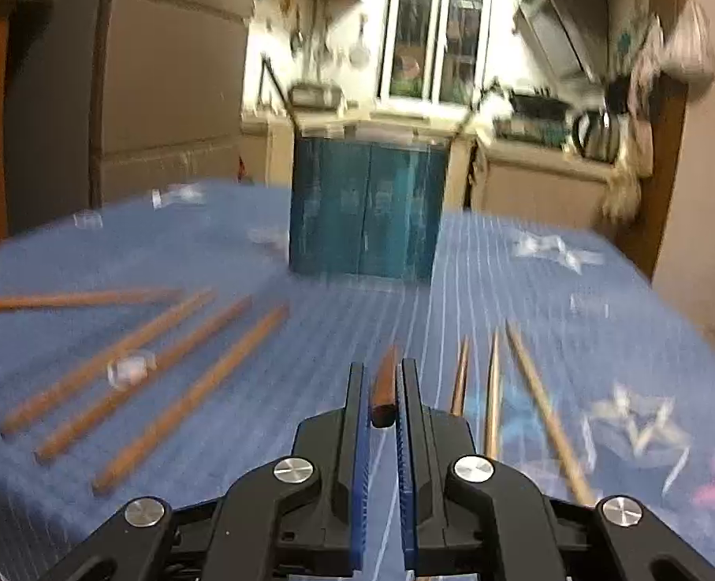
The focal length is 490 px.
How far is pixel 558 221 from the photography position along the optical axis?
161.9cm

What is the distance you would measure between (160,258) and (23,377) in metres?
0.250

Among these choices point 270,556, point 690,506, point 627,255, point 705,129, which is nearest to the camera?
point 270,556

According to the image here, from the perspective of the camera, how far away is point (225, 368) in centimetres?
31.0

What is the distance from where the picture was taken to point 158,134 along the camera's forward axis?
101.3 centimetres

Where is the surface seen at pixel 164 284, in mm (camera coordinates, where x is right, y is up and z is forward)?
(-180, 3, 428)

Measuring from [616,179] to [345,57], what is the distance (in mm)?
2557

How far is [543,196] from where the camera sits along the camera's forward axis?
62.86 inches

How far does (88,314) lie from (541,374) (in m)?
0.355

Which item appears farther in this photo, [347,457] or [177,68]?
[177,68]

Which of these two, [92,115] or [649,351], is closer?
[649,351]

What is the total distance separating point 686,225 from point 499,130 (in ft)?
3.648

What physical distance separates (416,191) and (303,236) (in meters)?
0.118

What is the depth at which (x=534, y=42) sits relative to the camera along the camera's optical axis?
2.838 m

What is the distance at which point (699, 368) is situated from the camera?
341mm

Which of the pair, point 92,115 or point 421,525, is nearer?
point 421,525

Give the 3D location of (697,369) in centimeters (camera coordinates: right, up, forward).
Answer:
(29.0, -7.5, 34.0)

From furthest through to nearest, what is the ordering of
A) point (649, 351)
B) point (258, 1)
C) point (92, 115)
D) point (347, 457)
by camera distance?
point (258, 1)
point (92, 115)
point (649, 351)
point (347, 457)

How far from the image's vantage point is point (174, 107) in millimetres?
1037

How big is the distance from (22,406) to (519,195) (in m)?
1.631

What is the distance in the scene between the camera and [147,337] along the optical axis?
1.096ft

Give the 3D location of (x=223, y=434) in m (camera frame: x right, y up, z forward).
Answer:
(-0.072, -0.079, 0.249)

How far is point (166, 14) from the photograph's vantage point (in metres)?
0.901
